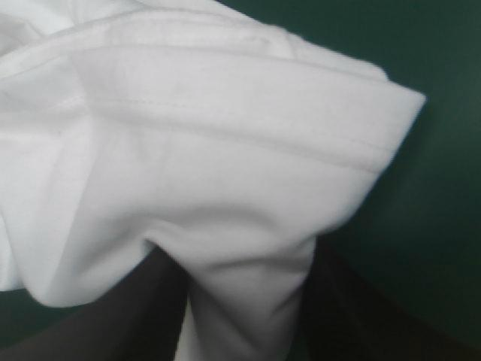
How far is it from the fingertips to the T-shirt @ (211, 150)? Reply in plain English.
I estimate 41 mm.
